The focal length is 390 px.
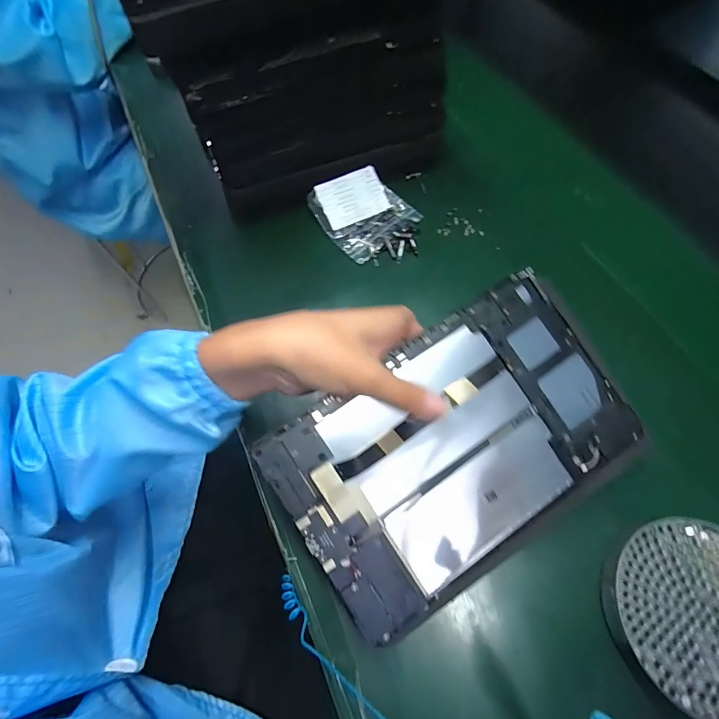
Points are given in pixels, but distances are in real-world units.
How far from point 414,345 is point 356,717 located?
25.0cm

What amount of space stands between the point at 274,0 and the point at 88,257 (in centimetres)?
141.2

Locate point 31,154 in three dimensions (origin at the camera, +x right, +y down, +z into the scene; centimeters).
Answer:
(-63.1, -39.4, 75.7)

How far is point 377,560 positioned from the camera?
0.26 metres

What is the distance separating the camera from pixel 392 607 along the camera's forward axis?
0.25 metres

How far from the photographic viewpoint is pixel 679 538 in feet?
0.92

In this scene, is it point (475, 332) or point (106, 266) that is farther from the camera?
point (106, 266)

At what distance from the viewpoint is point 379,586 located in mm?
253

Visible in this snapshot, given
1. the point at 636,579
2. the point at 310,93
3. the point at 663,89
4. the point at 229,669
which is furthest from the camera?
the point at 663,89

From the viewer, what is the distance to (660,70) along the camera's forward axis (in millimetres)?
687

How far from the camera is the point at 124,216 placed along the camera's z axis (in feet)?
2.87

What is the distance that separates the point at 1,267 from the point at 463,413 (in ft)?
5.91

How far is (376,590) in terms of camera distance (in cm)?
25.2

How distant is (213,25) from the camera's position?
277mm

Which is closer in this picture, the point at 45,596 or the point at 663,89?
the point at 45,596

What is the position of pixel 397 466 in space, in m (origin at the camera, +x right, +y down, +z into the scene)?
(0.025, 0.071, 0.263)

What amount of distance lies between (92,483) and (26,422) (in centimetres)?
6.1

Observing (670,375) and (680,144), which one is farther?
(680,144)

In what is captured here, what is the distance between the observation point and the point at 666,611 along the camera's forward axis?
0.26 meters

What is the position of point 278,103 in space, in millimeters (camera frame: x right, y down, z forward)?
(-73, -230, 354)

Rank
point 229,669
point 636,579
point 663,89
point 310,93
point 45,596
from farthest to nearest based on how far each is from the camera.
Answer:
point 663,89
point 229,669
point 310,93
point 636,579
point 45,596

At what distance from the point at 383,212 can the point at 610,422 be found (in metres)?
0.30

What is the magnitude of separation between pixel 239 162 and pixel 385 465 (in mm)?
334
